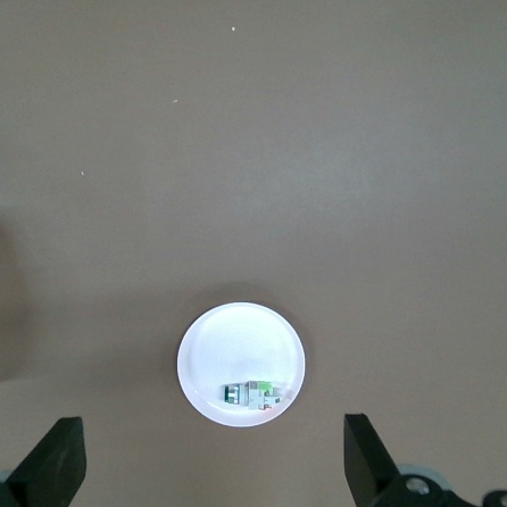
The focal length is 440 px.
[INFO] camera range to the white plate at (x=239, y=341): 64.5 centimeters
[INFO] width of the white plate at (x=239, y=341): 18.4 centimeters
